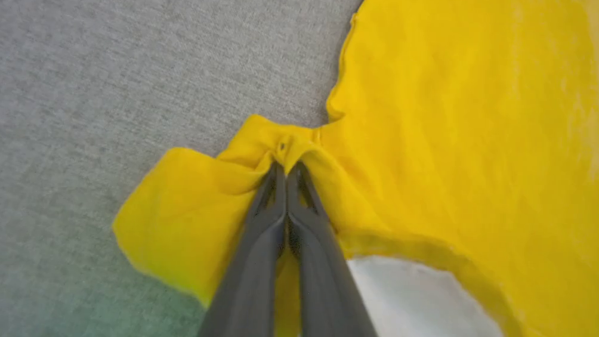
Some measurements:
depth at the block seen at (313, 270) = not in frame
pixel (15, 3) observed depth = 9cm
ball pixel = not found
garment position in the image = (492, 124)
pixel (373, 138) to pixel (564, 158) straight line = 12cm
